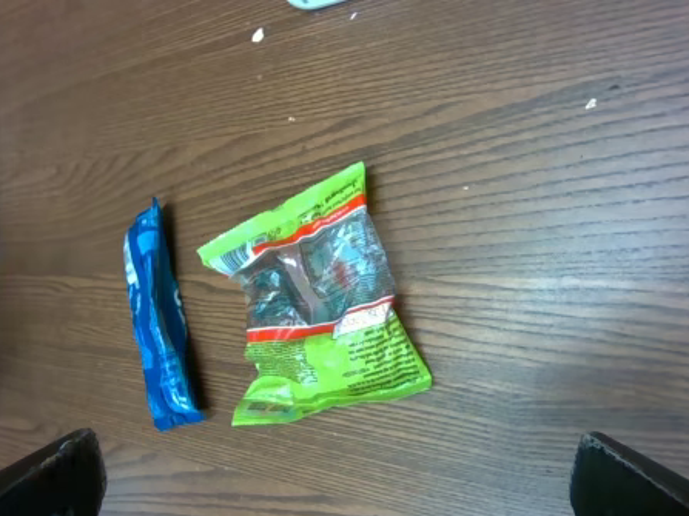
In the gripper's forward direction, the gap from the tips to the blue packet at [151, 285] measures 309 millimeters.
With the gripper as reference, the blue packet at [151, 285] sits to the left.
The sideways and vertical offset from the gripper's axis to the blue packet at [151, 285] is 157 millimeters to the left and 113 millimeters down.
